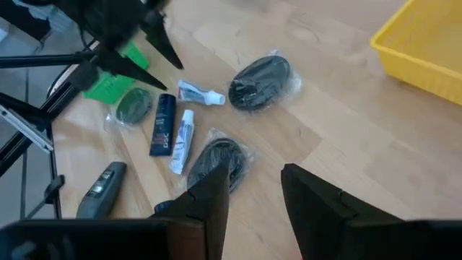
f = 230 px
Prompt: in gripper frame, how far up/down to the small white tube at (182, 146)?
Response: Move the gripper 83 millimetres down.

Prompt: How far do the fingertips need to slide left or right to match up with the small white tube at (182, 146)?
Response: Looks like 84 millimetres left.

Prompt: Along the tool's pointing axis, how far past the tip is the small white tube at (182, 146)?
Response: 214 millimetres from the fingertips.

